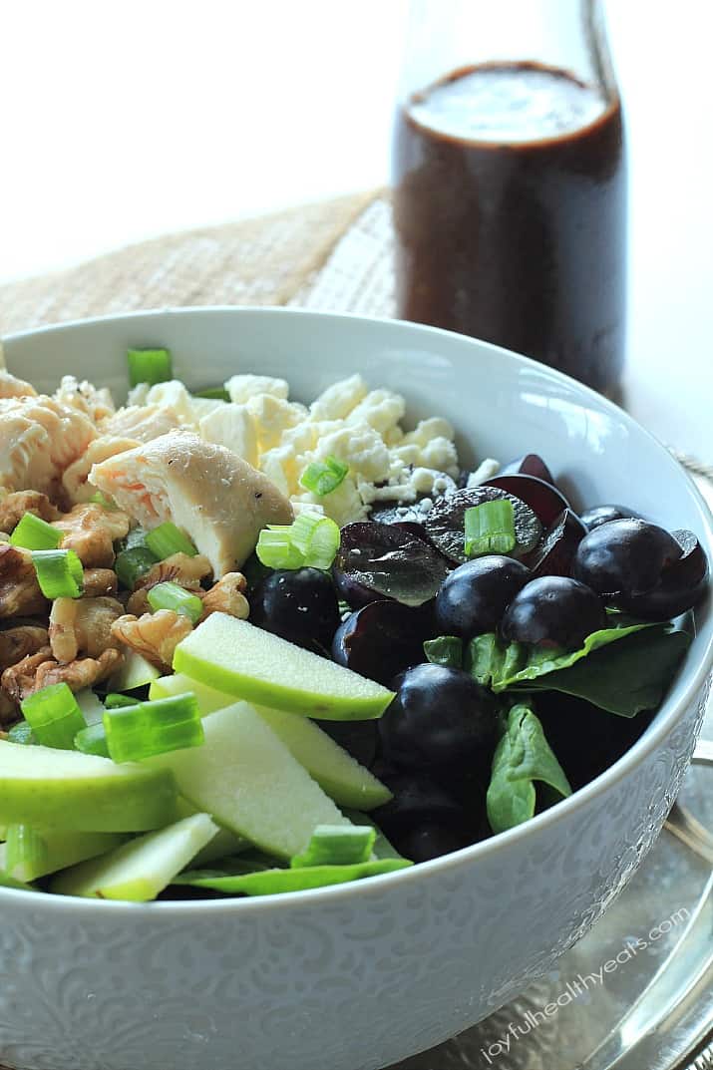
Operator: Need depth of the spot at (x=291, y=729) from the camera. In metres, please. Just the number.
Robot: 0.370
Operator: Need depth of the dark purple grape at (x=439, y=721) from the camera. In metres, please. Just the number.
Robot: 0.366
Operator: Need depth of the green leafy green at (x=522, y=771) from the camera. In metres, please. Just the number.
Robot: 0.358
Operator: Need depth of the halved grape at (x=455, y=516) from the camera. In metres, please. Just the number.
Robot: 0.435
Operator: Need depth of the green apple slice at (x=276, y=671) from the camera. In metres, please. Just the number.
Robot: 0.371
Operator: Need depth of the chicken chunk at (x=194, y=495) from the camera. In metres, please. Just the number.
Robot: 0.421
